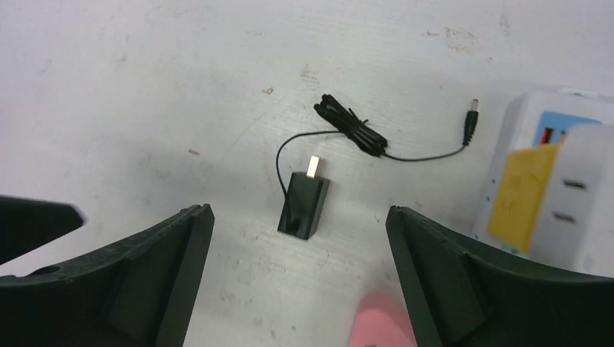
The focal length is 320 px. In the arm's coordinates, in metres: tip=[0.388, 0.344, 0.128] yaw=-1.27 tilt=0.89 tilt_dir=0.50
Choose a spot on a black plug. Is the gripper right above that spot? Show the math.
Black plug: at (308, 187)
Going straight down, the gripper lands at: (335, 193)
Gap right in the image ≈ -0.016 m
Gap up in the image ≈ 0.007 m
Image right, in the arm's axes = (cos(yaw), sin(yaw)) = (cos(-1.27), sin(-1.27)) = (0.296, -0.955)
Image up, in the arm's axes = (-sin(yaw), cos(yaw)) = (0.955, 0.296)
Move = gap right × image right + gap up × image up = -0.016 × (0.296, -0.955) + 0.007 × (0.955, 0.296) = (0.002, 0.017) m
Target = tip + move = (0.388, 0.344) + (0.002, 0.017) = (0.390, 0.361) m
Length of the move = √(0.002² + 0.017²) = 0.017 m
Lined up (within 0.02 m)? 0.017 < 0.02, so yes
